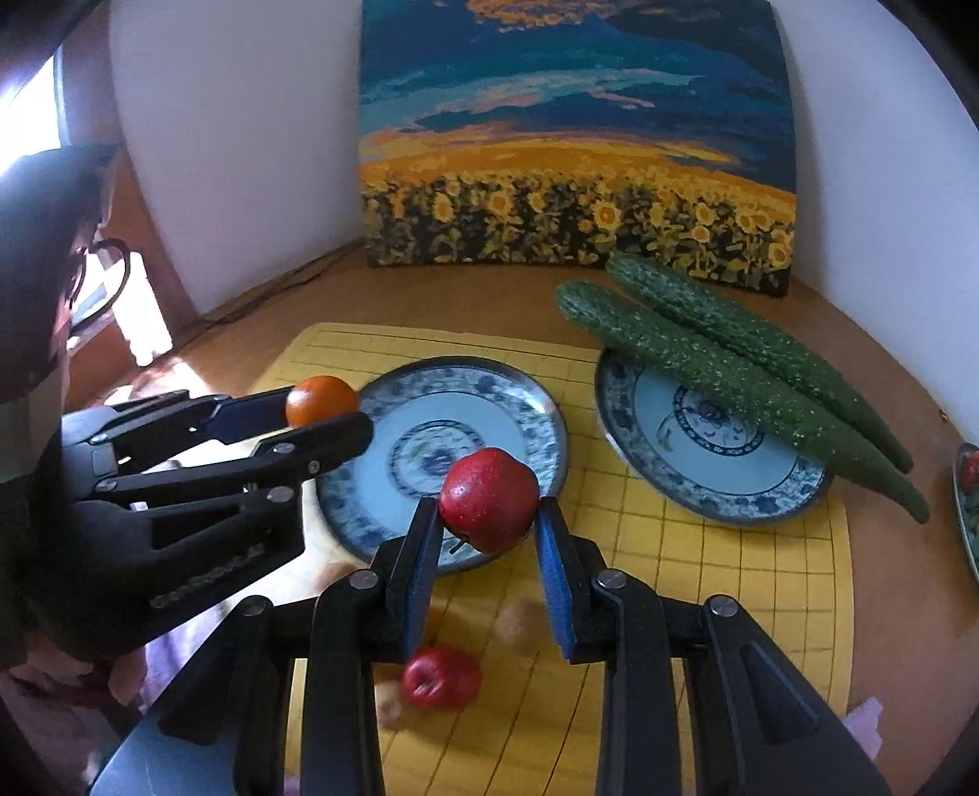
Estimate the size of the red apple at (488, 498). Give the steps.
Actual span ≈ 2.9 cm
Edges: (463, 539), (515, 458)
Apparent span = √((515 - 463)² + (539 - 458)²) = 96 px
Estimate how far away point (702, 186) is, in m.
0.286
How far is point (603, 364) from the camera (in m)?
0.234
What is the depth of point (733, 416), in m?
0.209
